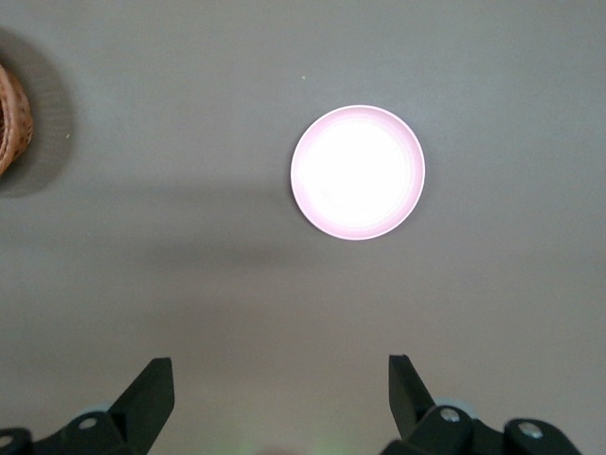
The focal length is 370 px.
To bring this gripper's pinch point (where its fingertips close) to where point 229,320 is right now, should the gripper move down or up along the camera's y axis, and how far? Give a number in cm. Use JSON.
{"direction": "down", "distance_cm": 9.6}

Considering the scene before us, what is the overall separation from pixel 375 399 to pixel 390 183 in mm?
383

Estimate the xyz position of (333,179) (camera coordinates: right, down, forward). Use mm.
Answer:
(44, -75, 560)

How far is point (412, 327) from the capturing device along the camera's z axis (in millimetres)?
617

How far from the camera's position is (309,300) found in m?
0.612

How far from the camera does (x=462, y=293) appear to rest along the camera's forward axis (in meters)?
0.601

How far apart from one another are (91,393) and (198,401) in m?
0.198

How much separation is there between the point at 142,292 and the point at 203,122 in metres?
0.301

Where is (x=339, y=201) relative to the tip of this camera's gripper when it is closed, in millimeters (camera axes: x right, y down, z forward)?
(64, -102, 403)

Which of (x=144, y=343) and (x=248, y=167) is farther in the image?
(x=144, y=343)

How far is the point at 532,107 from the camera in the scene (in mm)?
536

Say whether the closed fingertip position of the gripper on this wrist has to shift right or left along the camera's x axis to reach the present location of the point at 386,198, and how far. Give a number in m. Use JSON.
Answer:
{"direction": "right", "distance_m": 0.136}

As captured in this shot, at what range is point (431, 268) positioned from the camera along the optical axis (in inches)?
23.36

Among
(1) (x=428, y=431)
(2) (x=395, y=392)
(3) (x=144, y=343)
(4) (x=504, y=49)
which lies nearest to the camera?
(1) (x=428, y=431)

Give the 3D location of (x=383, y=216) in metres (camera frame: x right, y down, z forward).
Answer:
(0.122, -0.019, 0.567)

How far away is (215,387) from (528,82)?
0.705m

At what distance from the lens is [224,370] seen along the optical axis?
644mm

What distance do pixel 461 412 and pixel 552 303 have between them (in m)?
0.620

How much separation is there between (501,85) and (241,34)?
0.385m

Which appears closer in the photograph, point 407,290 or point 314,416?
point 407,290

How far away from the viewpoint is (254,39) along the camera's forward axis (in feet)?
1.727

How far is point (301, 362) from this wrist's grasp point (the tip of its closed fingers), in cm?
50.3

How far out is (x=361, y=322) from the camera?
61.8 cm

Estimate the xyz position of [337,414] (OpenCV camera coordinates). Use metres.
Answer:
(0.058, 0.335, 0.657)

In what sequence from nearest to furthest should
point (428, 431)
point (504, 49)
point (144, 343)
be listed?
point (428, 431) < point (504, 49) < point (144, 343)

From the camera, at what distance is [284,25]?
1.710ft
